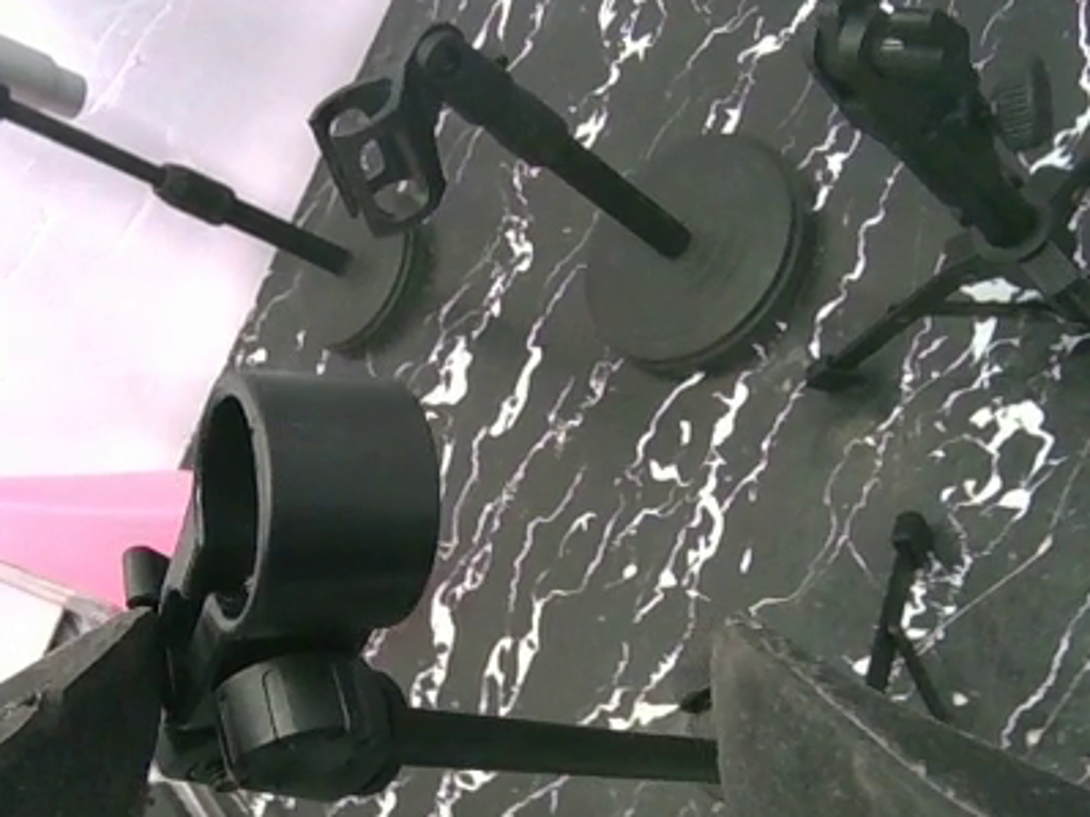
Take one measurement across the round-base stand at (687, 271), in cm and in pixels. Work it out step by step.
True span ≈ 11.0 cm
Endpoints: (628, 356), (773, 150)
Span in pixels = √((773 - 628)² + (356 - 150)²) = 252 px
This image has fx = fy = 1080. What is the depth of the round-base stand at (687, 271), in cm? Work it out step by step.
Distance from the camera = focal length · true span / span in pixels = 1080 · 11.0 / 252 = 47.1 cm
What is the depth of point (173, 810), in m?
0.72
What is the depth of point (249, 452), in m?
0.14
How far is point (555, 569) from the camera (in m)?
0.53
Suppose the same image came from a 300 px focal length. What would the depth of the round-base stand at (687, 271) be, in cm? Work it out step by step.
Distance from the camera = focal length · true span / span in pixels = 300 · 11.0 / 252 = 13.1 cm
